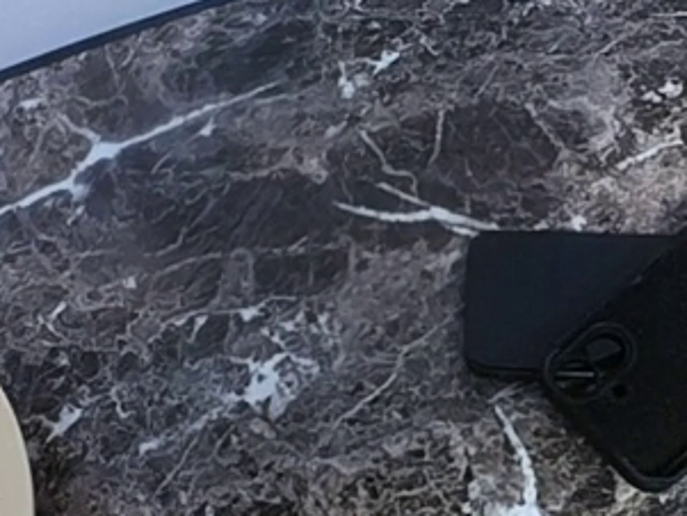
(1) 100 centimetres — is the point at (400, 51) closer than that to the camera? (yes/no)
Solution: Yes
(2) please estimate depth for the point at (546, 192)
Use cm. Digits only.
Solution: 36.6
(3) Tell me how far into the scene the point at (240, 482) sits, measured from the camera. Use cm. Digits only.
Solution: 30.4
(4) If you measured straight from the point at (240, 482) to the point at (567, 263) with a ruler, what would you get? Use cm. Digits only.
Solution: 16.7
